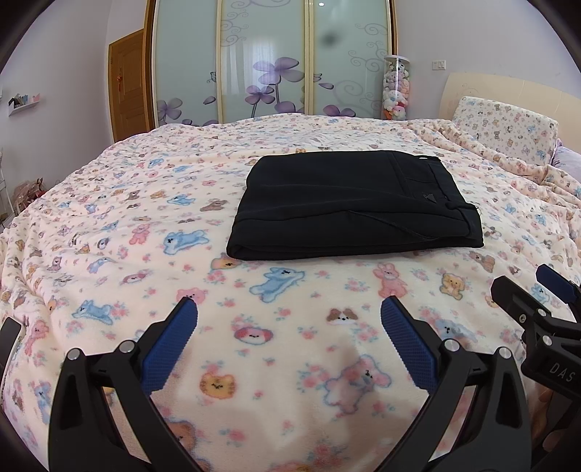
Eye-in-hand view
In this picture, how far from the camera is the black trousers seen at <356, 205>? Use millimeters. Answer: 212
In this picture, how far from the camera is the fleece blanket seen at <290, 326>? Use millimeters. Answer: 148
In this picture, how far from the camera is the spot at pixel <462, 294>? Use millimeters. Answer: 163
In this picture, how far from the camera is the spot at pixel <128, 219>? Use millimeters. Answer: 276
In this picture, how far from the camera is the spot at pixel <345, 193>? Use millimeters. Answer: 232
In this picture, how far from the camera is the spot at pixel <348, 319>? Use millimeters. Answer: 150
